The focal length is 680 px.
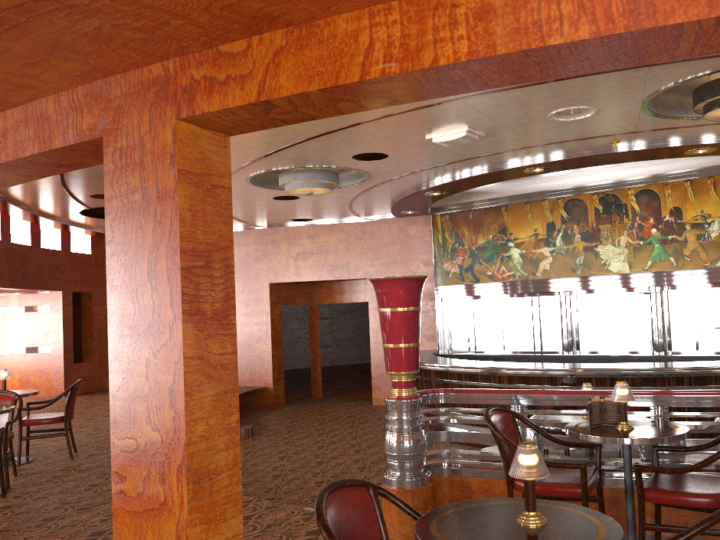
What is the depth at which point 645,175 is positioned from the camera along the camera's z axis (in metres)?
10.3

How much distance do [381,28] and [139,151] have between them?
922 millimetres

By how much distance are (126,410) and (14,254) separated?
1083 cm

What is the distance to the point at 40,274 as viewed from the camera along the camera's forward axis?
1260 cm

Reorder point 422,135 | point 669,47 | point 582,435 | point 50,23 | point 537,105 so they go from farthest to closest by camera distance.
1. point 422,135
2. point 537,105
3. point 582,435
4. point 50,23
5. point 669,47

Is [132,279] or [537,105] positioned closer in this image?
[132,279]

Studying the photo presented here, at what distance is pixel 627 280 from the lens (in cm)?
1043

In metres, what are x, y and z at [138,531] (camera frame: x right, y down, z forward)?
(-0.72, 0.85, 2.21)

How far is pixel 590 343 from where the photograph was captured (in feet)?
36.1

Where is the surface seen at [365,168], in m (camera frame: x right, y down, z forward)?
(0.07, -1.28, 8.59)

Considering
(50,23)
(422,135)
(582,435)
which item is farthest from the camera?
(422,135)

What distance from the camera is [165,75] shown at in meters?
2.21

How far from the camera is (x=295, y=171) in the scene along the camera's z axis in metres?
8.75

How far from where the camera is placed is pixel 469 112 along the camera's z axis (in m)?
6.29

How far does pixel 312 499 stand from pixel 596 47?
576 centimetres

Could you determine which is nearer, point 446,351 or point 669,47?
point 669,47

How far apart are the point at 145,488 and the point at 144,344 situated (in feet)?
1.52

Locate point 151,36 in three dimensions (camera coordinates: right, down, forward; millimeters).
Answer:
(-613, -687, 2017)

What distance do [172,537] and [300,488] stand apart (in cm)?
513

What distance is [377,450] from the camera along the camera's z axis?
28.9 ft

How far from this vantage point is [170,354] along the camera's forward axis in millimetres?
2160

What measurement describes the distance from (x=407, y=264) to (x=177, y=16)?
1092 centimetres

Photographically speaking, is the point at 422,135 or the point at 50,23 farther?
the point at 422,135
